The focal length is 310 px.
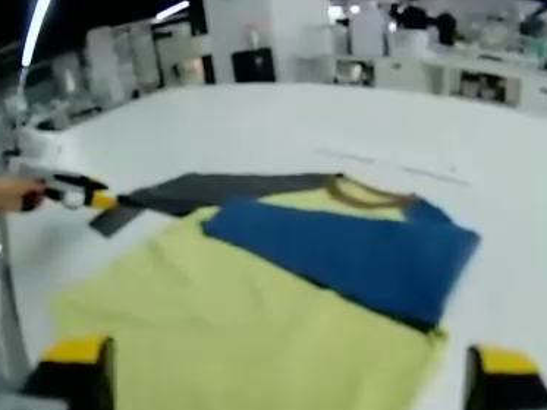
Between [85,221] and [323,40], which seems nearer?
[85,221]

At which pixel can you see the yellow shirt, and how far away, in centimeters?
[258, 365], 21.9 centimeters

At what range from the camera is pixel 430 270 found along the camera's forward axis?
26.8 centimetres

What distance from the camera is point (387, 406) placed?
0.169 meters

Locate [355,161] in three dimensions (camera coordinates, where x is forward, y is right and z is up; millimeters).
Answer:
(518, 142, 75)

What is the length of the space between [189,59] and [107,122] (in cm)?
469.5

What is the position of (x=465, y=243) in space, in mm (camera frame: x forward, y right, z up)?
(288, 209, -43)

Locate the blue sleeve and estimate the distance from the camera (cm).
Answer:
(349, 252), 31.4 cm

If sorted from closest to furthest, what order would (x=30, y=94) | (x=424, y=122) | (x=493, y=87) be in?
(x=424, y=122), (x=493, y=87), (x=30, y=94)

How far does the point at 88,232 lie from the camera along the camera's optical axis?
434mm

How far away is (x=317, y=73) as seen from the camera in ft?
9.752

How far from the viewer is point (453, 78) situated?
358.6 centimetres

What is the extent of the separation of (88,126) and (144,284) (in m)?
1.345

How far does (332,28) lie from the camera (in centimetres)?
234.9

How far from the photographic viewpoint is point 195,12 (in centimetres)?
295.9

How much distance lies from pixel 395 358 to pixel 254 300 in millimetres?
139

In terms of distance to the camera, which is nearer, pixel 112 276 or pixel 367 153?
pixel 112 276

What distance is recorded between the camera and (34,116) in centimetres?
397.7

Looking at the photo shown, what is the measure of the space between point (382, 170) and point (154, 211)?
1.213 feet
